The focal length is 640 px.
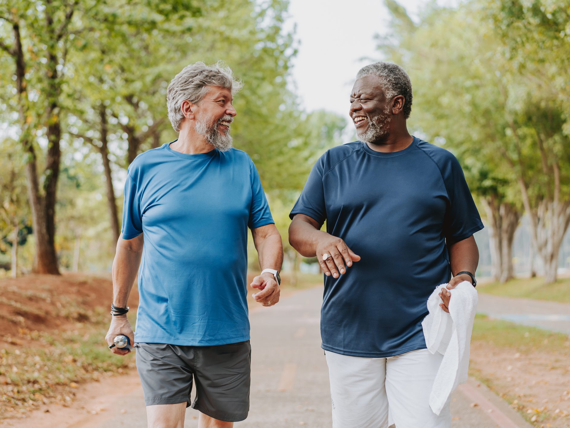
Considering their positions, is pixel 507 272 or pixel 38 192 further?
pixel 507 272

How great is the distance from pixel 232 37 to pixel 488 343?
360 inches

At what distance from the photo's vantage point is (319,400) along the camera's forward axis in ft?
22.6

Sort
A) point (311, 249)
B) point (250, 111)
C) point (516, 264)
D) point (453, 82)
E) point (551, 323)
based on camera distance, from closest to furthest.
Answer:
point (311, 249) < point (551, 323) < point (250, 111) < point (453, 82) < point (516, 264)

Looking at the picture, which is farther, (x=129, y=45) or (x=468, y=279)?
(x=129, y=45)

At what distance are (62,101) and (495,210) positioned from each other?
81.9 ft

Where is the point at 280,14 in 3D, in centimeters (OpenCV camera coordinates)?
(-12, -557, 1784)

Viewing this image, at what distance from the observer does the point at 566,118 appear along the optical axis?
2245cm

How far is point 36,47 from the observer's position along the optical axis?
1125cm

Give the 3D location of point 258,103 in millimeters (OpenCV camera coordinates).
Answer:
(-789, -3350, 19293)

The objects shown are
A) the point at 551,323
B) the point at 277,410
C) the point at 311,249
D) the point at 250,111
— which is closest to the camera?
the point at 311,249

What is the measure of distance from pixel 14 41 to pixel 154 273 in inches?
510

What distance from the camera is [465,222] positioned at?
3.06m

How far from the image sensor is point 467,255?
9.96ft

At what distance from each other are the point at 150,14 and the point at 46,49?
1.97m

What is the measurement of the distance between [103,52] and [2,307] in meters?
6.50

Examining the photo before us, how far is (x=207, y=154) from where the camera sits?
3279 millimetres

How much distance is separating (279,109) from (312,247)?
2127cm

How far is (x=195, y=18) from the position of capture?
1432 cm

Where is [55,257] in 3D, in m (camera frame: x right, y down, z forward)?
(-5.43, 1.03, 15.04)

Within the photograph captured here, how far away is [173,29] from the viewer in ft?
41.4

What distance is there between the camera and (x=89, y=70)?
1263 centimetres

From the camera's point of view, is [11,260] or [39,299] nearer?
[39,299]
